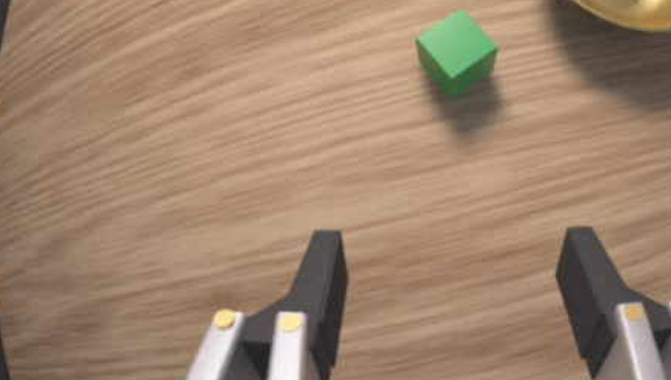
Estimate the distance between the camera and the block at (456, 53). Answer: Looks like 273 mm.
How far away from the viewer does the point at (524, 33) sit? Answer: 304 mm.
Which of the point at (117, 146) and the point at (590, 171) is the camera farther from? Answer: The point at (117, 146) is further away.
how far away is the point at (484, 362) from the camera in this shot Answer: About 279 mm from the camera.
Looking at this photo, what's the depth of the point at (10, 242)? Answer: The camera is 421 mm from the point at (10, 242).
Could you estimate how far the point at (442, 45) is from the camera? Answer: The camera is 277 mm from the point at (442, 45).
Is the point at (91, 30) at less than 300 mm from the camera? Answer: No.
